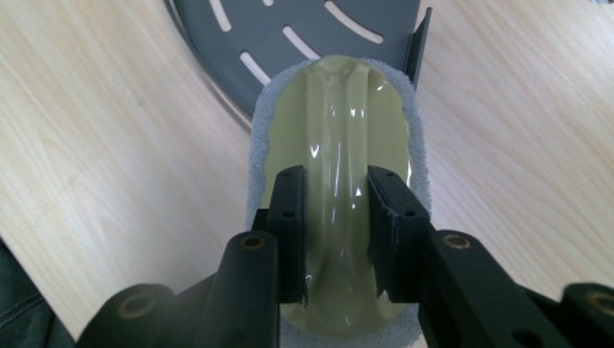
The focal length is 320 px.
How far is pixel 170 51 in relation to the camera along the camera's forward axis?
25.4 cm

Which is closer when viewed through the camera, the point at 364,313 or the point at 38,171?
the point at 364,313

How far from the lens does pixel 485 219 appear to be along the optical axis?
249mm

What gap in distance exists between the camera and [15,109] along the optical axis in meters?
0.252

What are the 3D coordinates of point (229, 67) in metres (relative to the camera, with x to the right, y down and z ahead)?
(-0.062, -0.085, 0.251)

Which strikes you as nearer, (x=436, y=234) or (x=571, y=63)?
(x=436, y=234)

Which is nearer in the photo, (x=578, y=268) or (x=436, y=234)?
(x=436, y=234)

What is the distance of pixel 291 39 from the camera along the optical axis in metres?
0.253

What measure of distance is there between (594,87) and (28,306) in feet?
1.861

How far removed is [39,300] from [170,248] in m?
0.213

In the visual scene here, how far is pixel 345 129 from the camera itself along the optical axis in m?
0.095

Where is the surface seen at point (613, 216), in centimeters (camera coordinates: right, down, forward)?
(24.2, 3.4, 24.7)

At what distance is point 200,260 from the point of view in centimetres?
24.7

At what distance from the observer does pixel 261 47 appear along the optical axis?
25.3cm

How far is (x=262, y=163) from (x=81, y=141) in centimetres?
20.6

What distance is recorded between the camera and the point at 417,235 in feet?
0.251

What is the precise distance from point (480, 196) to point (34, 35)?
38.3cm

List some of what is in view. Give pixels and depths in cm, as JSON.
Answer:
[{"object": "oval scrubbing sponge", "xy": [341, 138], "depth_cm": 9.5}]
